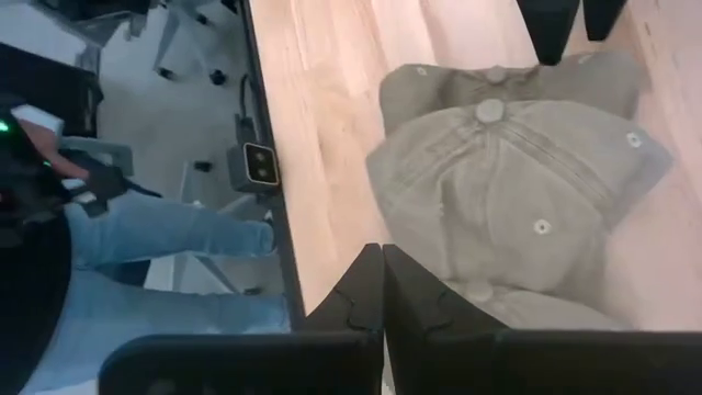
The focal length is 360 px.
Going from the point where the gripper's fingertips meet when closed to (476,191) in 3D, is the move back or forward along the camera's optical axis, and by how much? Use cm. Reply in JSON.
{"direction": "forward", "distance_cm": 10.8}

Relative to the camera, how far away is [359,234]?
352 mm

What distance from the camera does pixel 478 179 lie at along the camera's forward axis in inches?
8.55

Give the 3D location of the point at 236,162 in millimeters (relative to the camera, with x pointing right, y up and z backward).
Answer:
(-113, 38, -361)

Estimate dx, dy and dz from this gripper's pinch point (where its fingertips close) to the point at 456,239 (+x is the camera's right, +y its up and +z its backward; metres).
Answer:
(0.059, -0.007, -0.116)

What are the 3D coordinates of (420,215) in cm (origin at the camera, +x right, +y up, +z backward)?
(4.8, -1.0, -23.4)

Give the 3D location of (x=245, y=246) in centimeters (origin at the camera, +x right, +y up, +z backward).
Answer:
(-36.2, -16.2, -125.3)

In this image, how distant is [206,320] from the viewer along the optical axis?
0.94 m

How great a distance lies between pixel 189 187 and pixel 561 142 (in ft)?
5.42

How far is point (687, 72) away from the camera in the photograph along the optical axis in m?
0.25

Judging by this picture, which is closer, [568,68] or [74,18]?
[568,68]

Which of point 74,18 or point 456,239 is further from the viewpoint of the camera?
point 74,18

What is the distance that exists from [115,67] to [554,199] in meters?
2.46

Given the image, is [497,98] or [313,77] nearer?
[497,98]

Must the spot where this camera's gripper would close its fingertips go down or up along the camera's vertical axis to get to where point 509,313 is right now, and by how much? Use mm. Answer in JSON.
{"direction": "down", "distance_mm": 48}

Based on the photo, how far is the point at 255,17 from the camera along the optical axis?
436 millimetres

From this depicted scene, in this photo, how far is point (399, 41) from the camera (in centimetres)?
34.7

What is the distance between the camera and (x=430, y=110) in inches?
11.12

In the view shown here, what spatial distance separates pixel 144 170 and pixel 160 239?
1.06 meters

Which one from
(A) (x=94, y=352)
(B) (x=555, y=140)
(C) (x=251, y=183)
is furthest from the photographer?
(A) (x=94, y=352)

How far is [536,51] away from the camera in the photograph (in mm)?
213

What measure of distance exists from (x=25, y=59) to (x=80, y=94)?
0.26 m

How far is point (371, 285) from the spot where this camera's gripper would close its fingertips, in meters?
0.03

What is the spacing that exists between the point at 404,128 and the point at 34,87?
7.662 feet

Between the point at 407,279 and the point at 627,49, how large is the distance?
0.30m

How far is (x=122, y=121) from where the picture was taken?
194.8 cm

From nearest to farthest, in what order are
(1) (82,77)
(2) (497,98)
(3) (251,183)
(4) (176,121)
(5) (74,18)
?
(2) (497,98), (3) (251,183), (5) (74,18), (4) (176,121), (1) (82,77)
